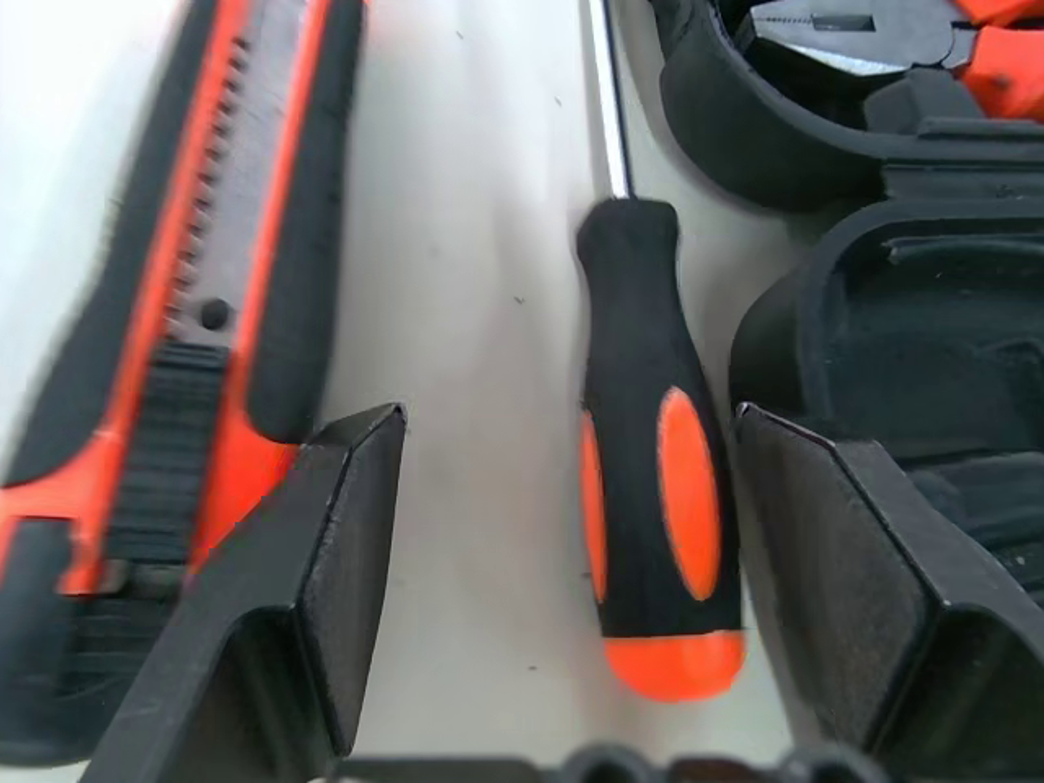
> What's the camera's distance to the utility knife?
99 millimetres
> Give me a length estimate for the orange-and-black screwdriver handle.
88 millimetres
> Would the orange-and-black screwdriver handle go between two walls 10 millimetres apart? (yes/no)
no
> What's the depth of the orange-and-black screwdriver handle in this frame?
100 millimetres
